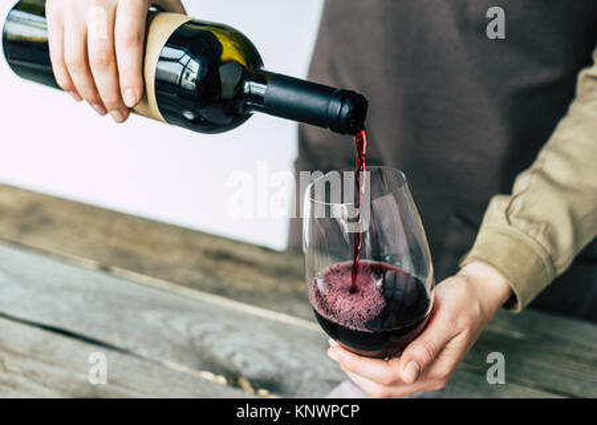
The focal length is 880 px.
Q1. How wide does the hand have to open to take the bottle neck near [305, 101]? (Unit: inches) Just the number.
A1. 1.1

Q2. Give an estimate of the overall length of the bottle neck near [305, 101]. (Unit: inches) Just the number.
A2. 3.3

Q3. Can I get the width of the red wine in glass near [370, 307]? (Unit: inches) Just the number.
A3. 3.3

Q4. How broad is the wine glass near [366, 260]? (Unit: inches) Just the number.
A4. 3.4

Q5. What's the distance from my viewpoint to the bottle neck near [305, 101]? (Unit: inches) Just the number.
A5. 23.1

